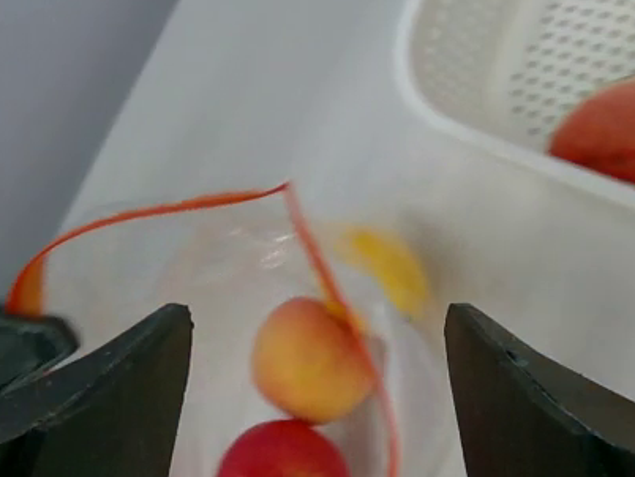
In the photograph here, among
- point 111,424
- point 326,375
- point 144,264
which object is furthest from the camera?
point 144,264

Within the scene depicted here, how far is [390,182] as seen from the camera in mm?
452

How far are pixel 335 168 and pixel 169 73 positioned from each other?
0.885 ft

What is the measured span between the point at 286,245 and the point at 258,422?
0.449ft

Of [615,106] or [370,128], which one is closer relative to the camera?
[615,106]

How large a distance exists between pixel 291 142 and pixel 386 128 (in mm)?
92

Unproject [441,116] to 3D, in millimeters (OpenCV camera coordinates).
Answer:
(69, -68, 340)

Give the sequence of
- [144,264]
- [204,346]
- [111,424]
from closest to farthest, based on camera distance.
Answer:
[111,424] → [204,346] → [144,264]

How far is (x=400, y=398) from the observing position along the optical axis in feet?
1.323

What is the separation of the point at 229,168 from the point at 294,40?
0.129 meters

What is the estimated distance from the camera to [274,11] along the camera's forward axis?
0.584 meters

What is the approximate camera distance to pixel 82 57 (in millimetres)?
719

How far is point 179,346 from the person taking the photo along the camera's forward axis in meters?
0.136

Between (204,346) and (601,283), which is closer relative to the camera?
(601,283)

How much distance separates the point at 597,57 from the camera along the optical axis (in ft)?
1.248

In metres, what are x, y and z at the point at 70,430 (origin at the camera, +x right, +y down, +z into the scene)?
(-0.032, 0.025, 0.080)

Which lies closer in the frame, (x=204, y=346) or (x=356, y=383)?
(x=356, y=383)

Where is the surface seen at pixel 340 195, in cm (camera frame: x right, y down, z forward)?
(1.8, -3.3, 47.7)

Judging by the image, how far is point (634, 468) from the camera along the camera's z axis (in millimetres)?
60

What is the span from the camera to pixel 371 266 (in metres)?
0.421

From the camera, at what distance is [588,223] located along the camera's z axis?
0.361 meters

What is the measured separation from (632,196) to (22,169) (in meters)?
0.666

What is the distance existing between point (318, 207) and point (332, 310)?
0.114 m
